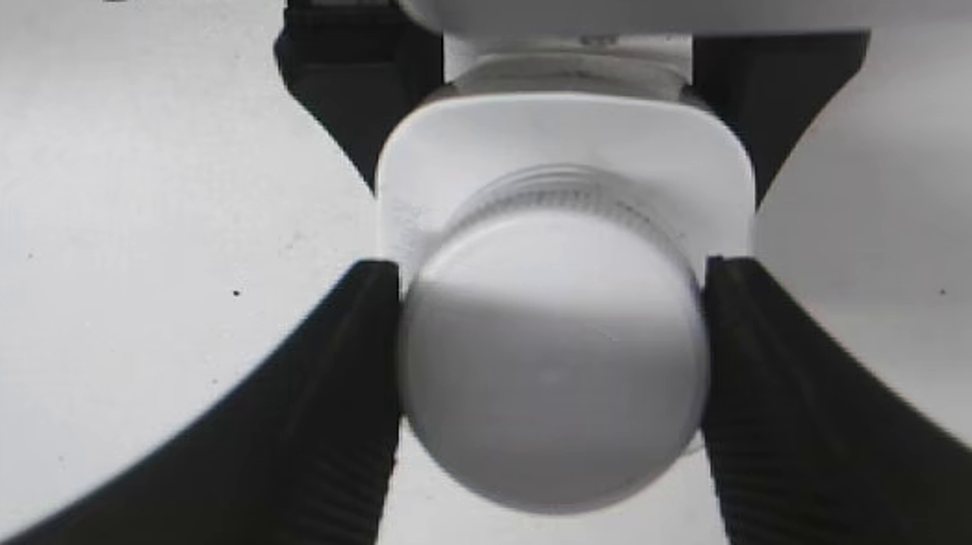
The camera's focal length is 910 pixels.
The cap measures 3.5 centimetres across.
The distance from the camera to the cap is 10.3 centimetres.
